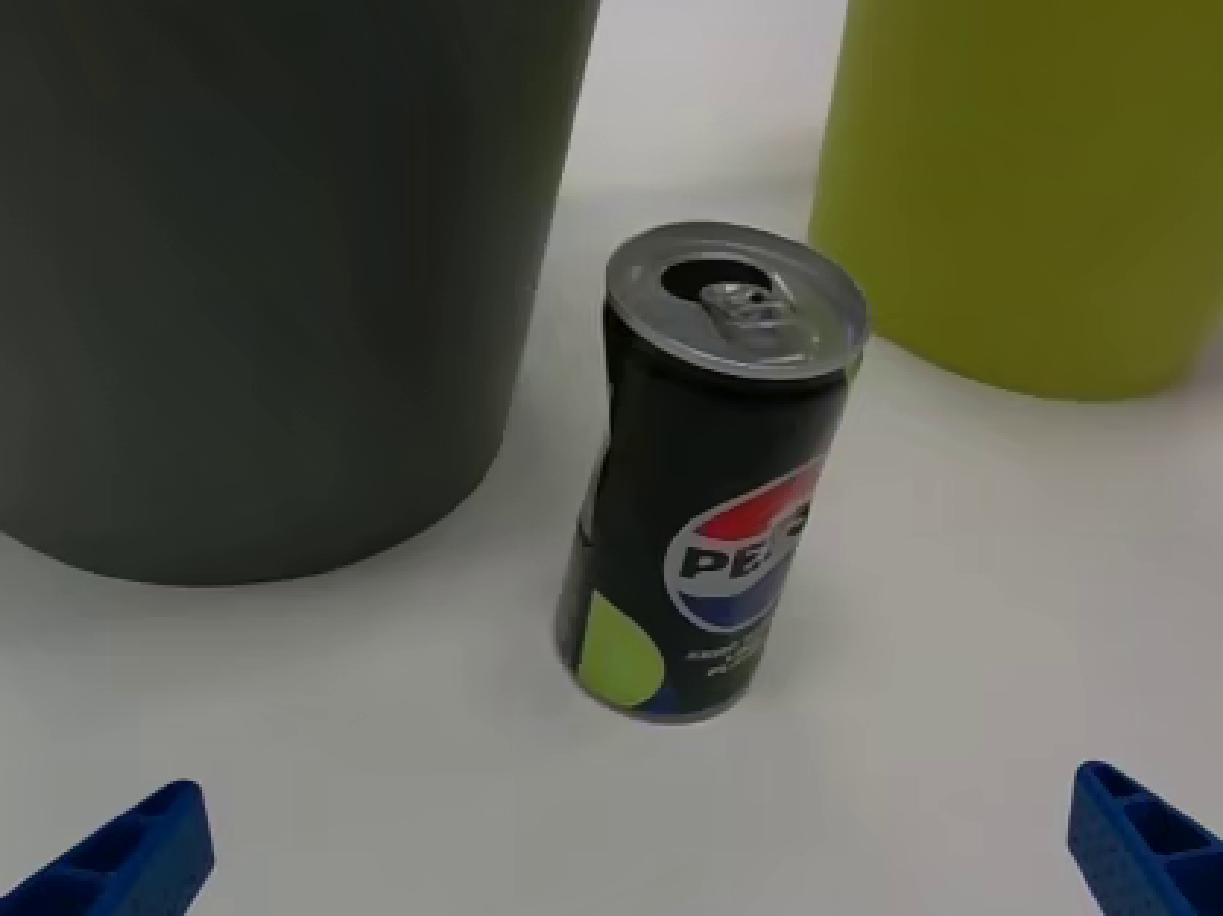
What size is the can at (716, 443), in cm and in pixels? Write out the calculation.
True size ≈ 11.2 cm
Edges: (677, 718), (747, 229)
Apparent size = √((747 - 677)² + (718 - 229)²) = 494 px
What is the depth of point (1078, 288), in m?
0.371
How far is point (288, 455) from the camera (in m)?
0.256
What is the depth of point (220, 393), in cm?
23.9
